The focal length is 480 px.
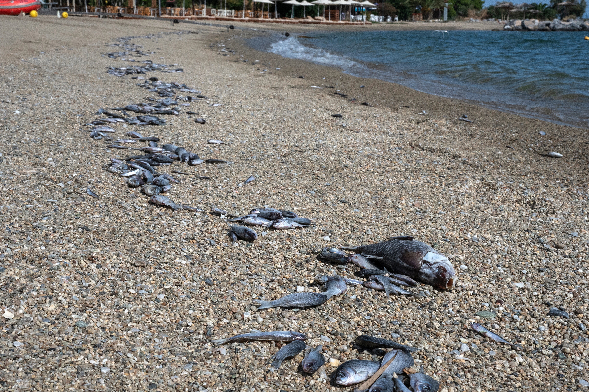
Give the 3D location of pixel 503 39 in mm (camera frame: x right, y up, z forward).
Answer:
(17595, 13153, 39632)

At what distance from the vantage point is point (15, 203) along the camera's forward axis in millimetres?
3631

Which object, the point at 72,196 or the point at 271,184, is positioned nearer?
the point at 72,196

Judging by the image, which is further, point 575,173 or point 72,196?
point 575,173

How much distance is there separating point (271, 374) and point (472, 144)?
5.41 m

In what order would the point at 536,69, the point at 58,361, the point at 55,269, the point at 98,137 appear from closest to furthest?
the point at 58,361 < the point at 55,269 < the point at 98,137 < the point at 536,69

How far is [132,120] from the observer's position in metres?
6.32

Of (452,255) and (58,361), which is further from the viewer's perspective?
(452,255)

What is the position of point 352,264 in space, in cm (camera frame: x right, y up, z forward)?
(41, -48, 341)

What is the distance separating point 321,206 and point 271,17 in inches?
2005

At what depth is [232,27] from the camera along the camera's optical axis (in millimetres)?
31437

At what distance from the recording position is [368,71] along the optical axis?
15394 millimetres

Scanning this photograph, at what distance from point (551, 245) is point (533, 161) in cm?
262

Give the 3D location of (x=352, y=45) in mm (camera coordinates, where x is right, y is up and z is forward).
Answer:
(3250, 8470, 26512)

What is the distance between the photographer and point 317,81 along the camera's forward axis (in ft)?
38.8

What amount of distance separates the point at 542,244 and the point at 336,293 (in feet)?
6.46

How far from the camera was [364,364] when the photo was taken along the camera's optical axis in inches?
94.1

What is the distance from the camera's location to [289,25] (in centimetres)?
4544

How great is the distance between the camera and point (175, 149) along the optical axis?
535 centimetres

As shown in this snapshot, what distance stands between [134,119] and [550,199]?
5102mm

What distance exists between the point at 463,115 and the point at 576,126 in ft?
6.41

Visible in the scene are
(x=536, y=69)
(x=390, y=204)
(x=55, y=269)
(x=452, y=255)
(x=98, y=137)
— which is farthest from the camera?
(x=536, y=69)

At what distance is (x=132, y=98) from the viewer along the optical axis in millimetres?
7753
